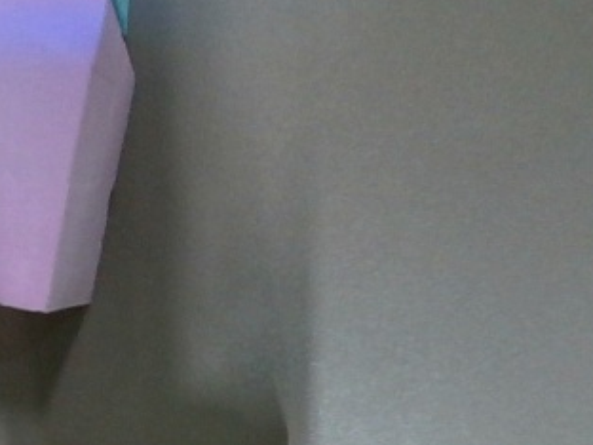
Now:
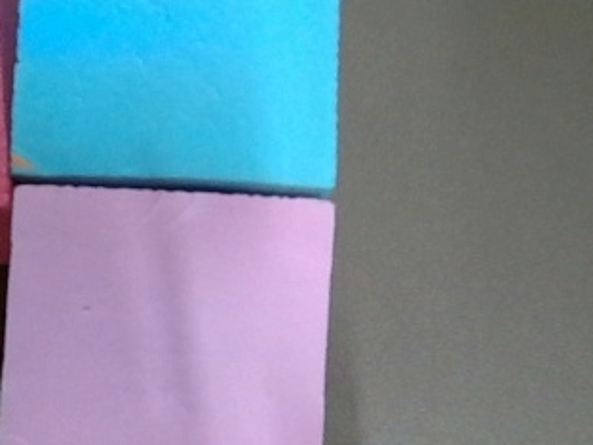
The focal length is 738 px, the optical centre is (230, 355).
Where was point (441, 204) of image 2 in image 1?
[287, 53]
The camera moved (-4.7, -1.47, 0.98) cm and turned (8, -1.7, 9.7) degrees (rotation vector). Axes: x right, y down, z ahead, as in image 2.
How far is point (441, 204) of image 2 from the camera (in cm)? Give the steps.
Match in image 1: (287, 53)
Lens distortion: small
Without the rotation = (287, 53) rotated by (-8, 1.7, -9.7) degrees = (265, 160)
Disparity in x = 265 - 441 = -176 px
Pixels from centre = 265 - 230 = 35 px
Depth = (focal length * move right - pixels from centre * move ahead) / disparity = (738 * (-4.7) - 35 * 0.98) / (-176) = (-3468.6 - 34.3) / (-176) = -3502.9 / (-176) = 19.9 cm
